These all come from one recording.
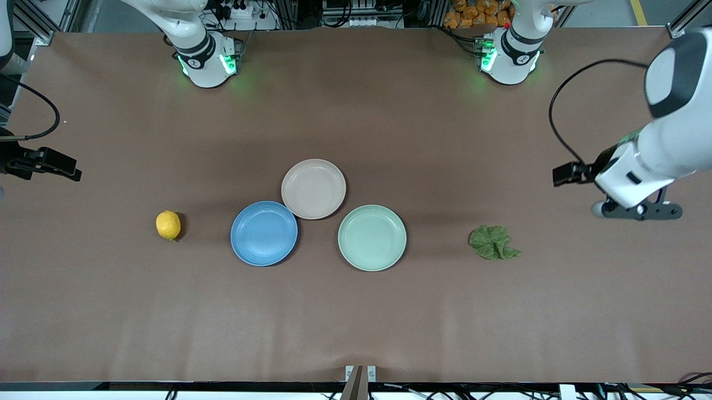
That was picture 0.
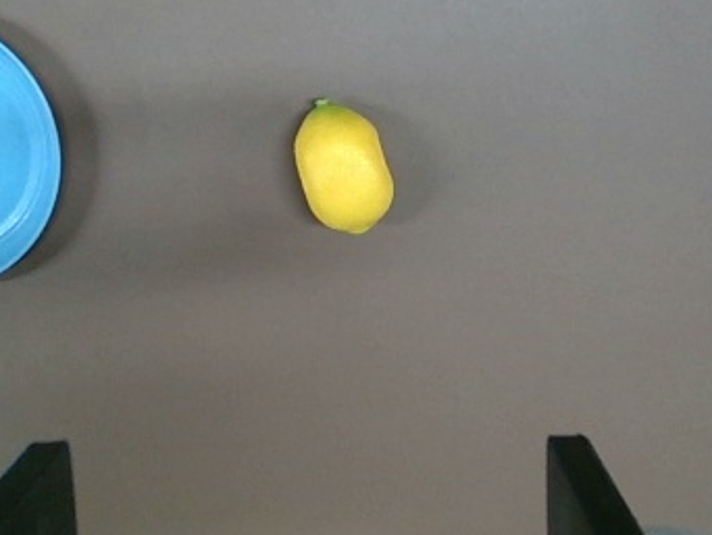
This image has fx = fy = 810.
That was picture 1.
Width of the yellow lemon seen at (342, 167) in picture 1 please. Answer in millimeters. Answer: 60 mm
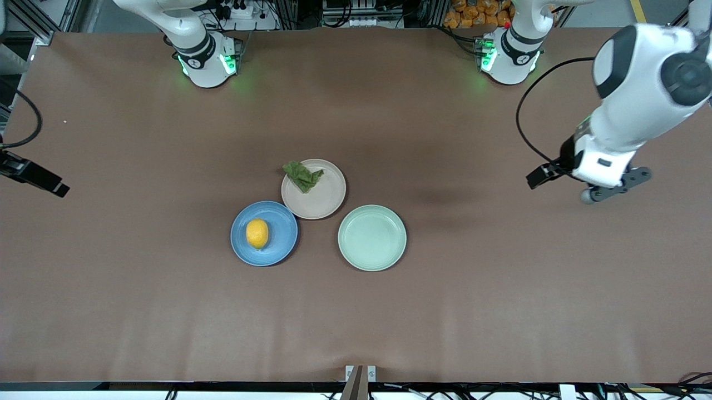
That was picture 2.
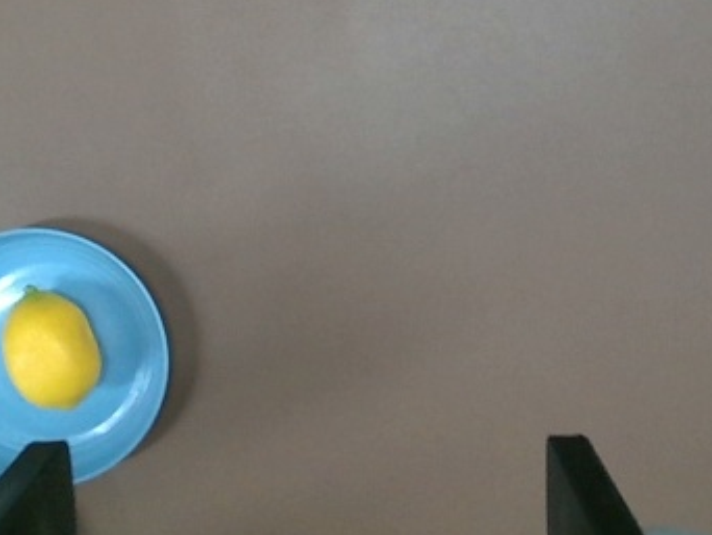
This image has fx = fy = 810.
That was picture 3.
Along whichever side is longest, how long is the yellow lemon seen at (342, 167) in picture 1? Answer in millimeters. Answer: 95 mm
